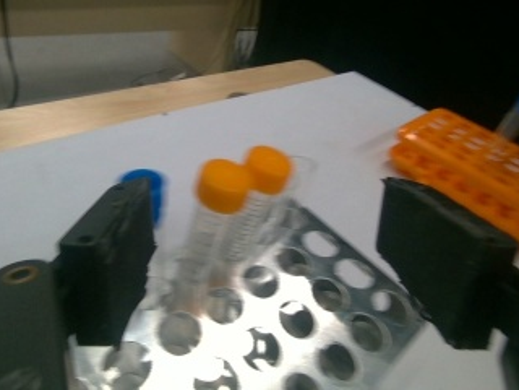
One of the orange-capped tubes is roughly 0.8 inches across.
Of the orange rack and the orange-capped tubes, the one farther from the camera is the orange rack.
